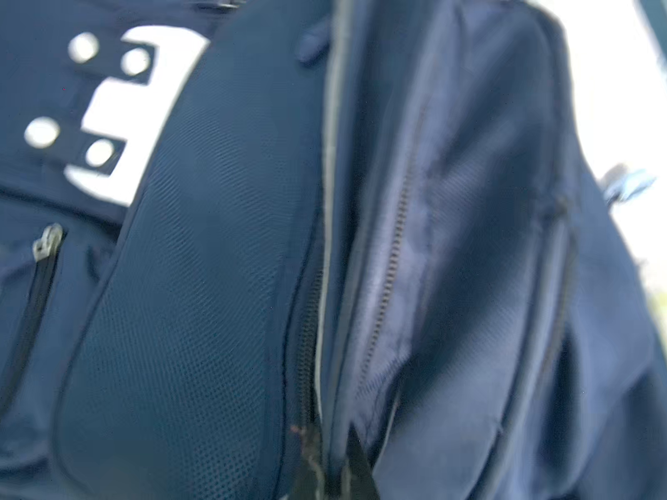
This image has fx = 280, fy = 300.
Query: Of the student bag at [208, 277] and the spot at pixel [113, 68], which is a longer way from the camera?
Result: The spot at pixel [113, 68].
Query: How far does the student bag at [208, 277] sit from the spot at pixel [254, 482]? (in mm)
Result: 76 mm.
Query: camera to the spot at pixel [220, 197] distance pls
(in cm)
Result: 13.3 cm.
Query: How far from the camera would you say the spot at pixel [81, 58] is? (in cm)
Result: 18.0 cm.
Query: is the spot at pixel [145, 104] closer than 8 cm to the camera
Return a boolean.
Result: False
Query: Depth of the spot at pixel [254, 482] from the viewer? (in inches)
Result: 3.6 in.
